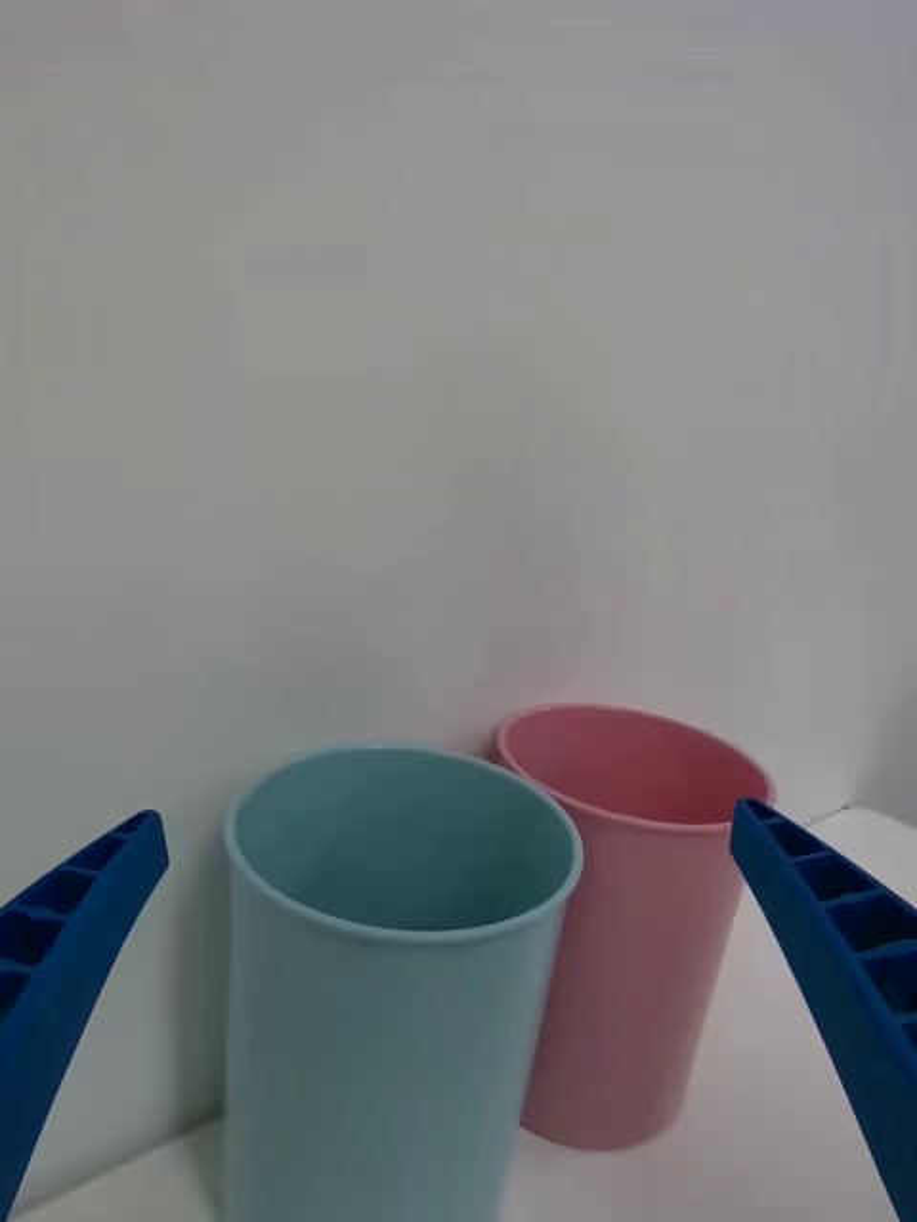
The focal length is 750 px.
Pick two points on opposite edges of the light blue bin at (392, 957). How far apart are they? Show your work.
True span ~ 13.8 cm
Edges: (232, 984), (545, 984)
Span in pixels = 545 - 232 = 313 px
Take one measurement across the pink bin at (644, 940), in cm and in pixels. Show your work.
True span ~ 26.3 cm
Edges: (630, 710), (660, 1133)
Span in pixels = sqrt((660 - 630)**2 + (1133 - 710)**2) = 424 px
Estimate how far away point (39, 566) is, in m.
0.311
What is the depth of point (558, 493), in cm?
47.5
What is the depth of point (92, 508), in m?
0.317
